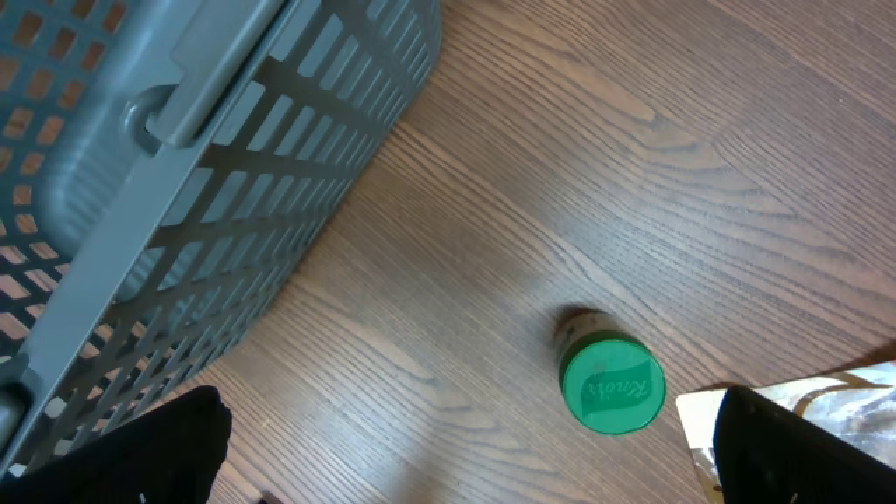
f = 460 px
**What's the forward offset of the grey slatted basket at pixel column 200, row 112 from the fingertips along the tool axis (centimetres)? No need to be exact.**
7 centimetres.

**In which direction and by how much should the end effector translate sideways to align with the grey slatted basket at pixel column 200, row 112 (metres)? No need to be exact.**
Left 0.07 metres.

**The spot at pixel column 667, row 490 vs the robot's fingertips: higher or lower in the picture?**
Lower.

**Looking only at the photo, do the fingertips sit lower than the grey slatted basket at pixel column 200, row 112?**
Yes.

